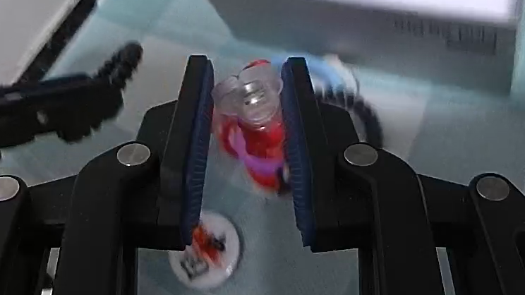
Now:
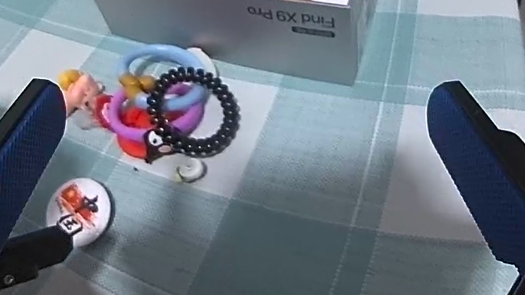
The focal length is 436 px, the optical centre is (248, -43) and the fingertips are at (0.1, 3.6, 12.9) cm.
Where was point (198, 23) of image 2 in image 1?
[333, 29]
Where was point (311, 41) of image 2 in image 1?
[466, 54]
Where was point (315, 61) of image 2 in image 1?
[466, 67]
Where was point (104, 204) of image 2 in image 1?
[232, 242]
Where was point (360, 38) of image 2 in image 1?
[517, 40]
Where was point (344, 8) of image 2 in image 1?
[507, 24]
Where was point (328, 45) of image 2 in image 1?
[486, 59]
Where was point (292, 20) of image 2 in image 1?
[447, 34]
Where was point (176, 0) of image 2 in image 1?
[308, 9]
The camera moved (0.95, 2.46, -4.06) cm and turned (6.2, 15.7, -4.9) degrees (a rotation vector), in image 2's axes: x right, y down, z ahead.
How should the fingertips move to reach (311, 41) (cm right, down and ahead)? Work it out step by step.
Match in image 1: (466, 54)
Lens distortion: too large to triangulate
Depth by eye ≈ 22.8 cm
Right of the camera ≈ 3.4 cm
Down from the camera ≈ 4.5 cm
Offset = (right, down, depth) - fingertips = (3.4, 4.5, 22.8) - (0.1, 3.6, 12.9) = (3.3, 0.9, 9.9) cm
Between the fingers? no
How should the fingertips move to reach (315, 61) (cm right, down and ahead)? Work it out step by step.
Match in image 1: (466, 67)
Lens distortion: too large to triangulate
Depth by eye ≈ 23.7 cm
Right of the camera ≈ 3.8 cm
Down from the camera ≈ 5.9 cm
Offset = (right, down, depth) - fingertips = (3.8, 5.9, 23.7) - (0.1, 3.6, 12.9) = (3.7, 2.3, 10.8) cm
Between the fingers? no
